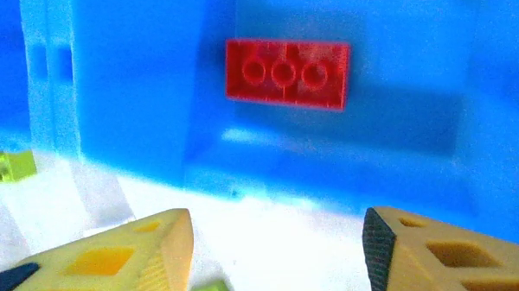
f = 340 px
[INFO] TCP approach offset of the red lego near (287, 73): 0.096 metres
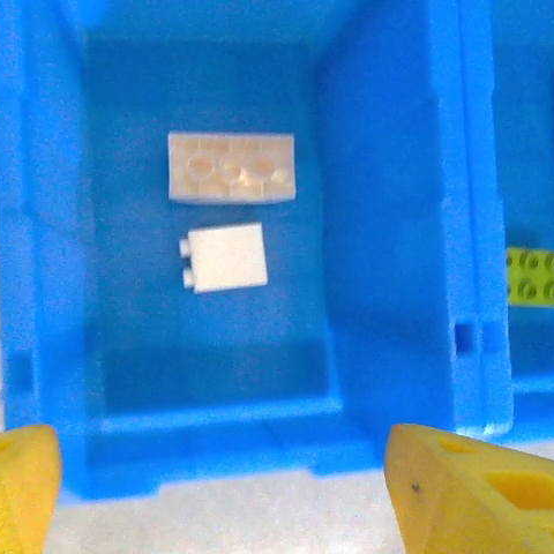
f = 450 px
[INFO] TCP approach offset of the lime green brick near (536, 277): 0.157 metres
